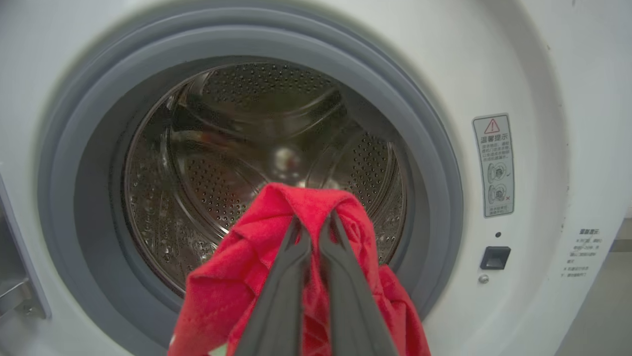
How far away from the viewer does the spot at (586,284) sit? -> 18.7 cm
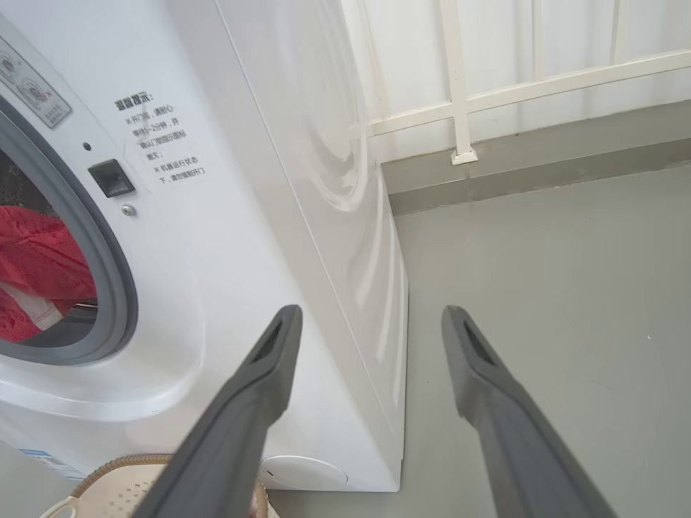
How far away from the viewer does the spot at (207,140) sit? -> 19.1 cm
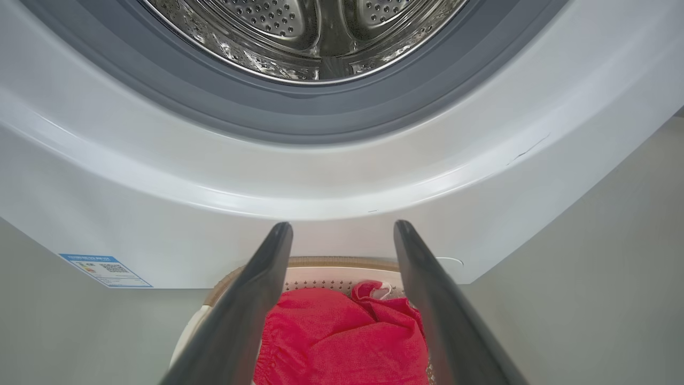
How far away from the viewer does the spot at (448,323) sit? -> 6.8 cm
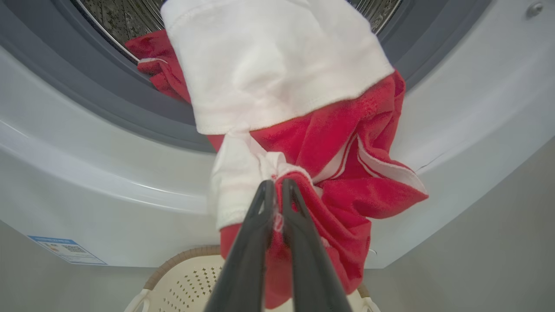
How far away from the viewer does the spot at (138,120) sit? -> 17.9 cm
